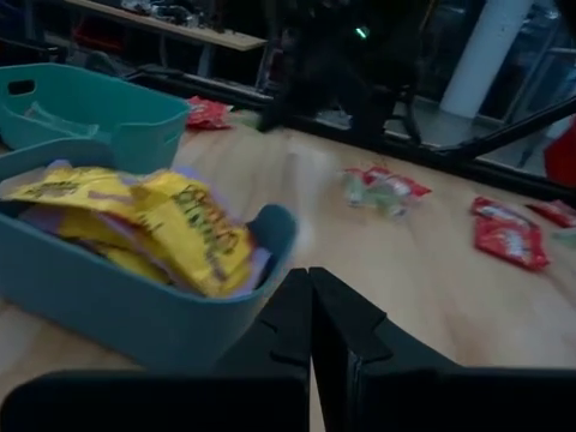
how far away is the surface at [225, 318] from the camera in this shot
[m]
I'd estimate 0.153 m.

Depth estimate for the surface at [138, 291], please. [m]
Roughly 0.147 m.

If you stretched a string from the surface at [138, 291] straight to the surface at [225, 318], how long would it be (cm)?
Best guess: 3.5 cm.

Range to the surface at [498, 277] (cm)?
It's about 36.0 cm away.

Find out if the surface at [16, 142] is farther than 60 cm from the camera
no

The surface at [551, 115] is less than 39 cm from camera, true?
no

